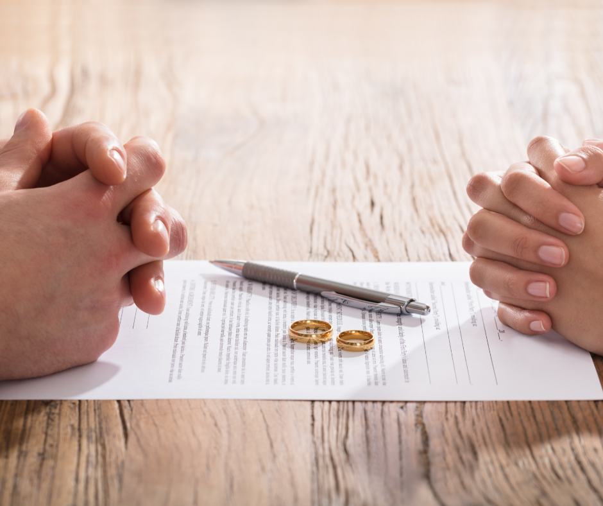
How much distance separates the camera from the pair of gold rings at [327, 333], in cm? 51.5 cm
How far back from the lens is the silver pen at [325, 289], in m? 0.555 m
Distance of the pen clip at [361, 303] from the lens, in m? 0.546 m
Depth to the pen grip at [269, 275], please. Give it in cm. 56.9 cm
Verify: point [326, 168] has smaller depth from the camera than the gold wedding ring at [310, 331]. No
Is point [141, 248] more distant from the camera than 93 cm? No
